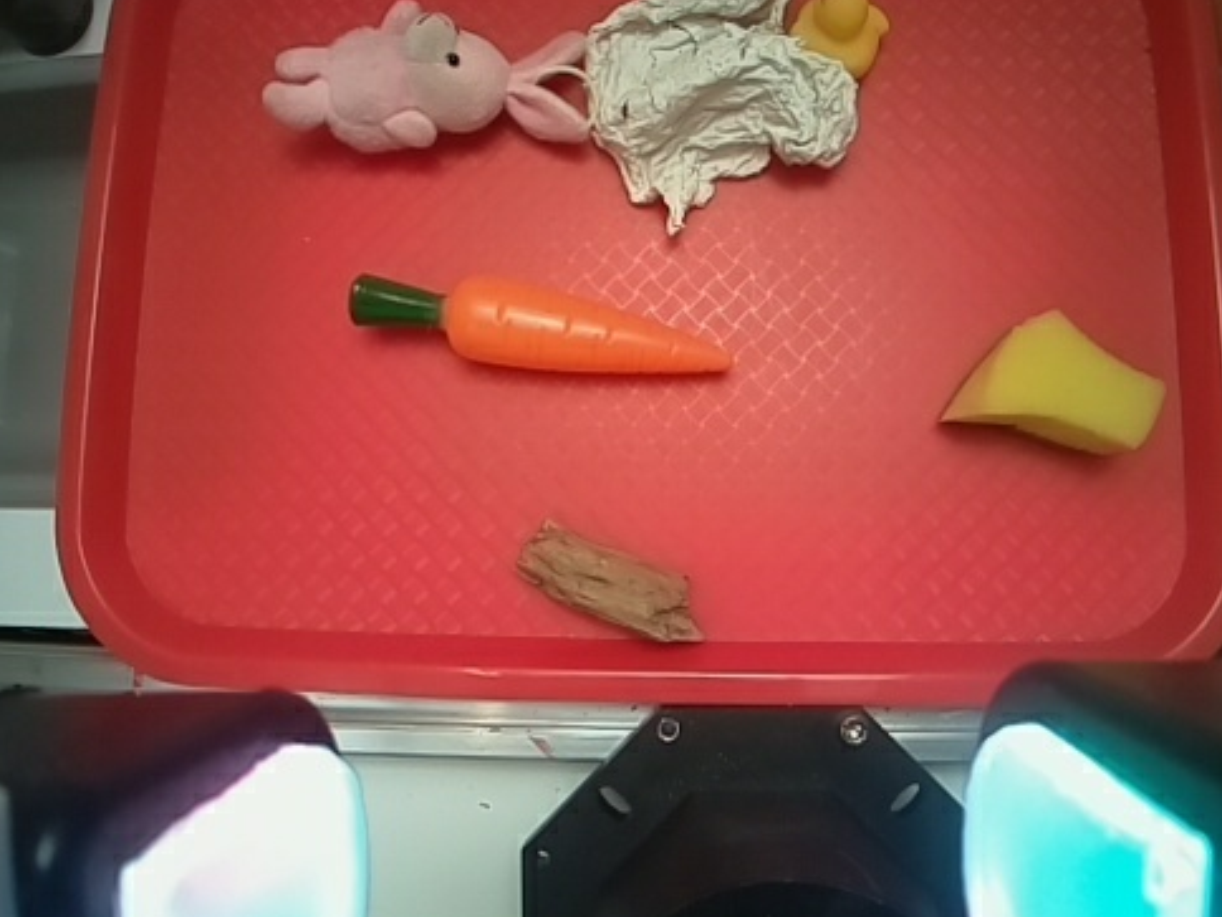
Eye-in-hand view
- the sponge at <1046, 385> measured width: 39mm
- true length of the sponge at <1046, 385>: 63mm
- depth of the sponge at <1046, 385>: 272mm
